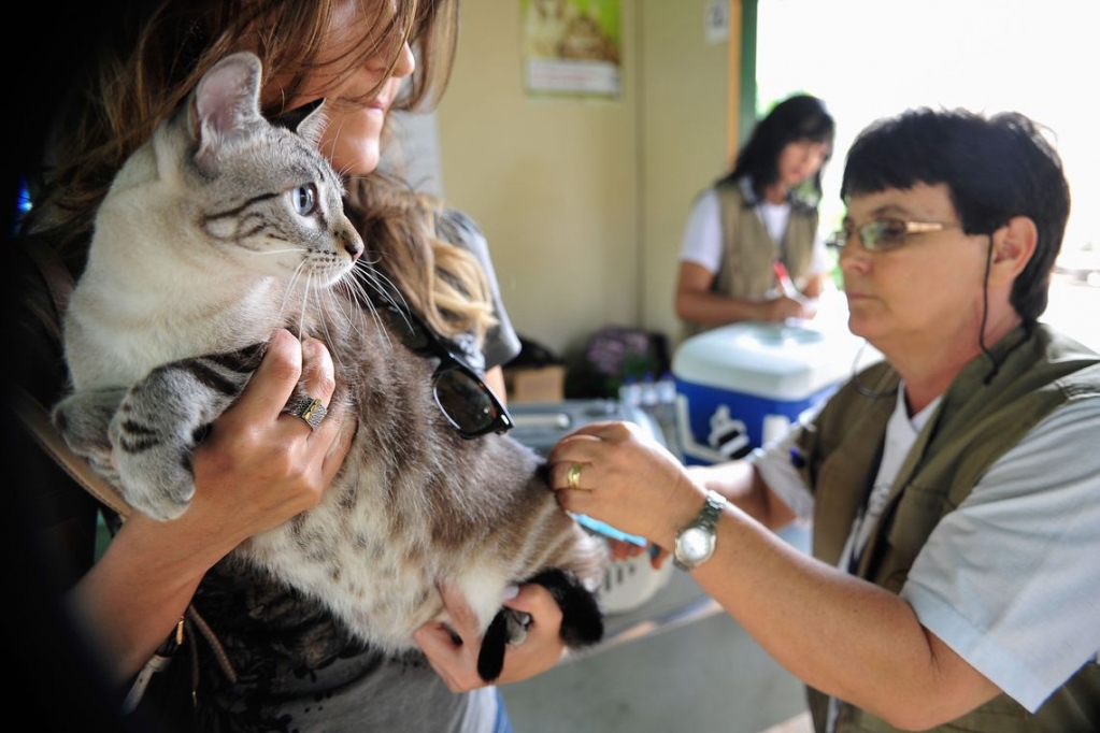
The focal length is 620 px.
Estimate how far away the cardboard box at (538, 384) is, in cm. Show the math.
Edge pixels: (507, 388), (564, 382)
Actual size ≈ 29.3 cm
Size in pixels = sqrt((564 - 507)^2 + (388 - 382)^2) = 57 px
Distance from the camera = focal length * actual size / size in pixels = 620 * 29.3 / 57 = 318.7 cm
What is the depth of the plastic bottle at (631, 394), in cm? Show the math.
Edge pixels: (633, 380), (633, 408)
Actual size ≈ 13.9 cm
Size in pixels = 408 - 380 = 28 px
Distance from the camera = focal length * actual size / size in pixels = 620 * 13.9 / 28 = 307.8 cm
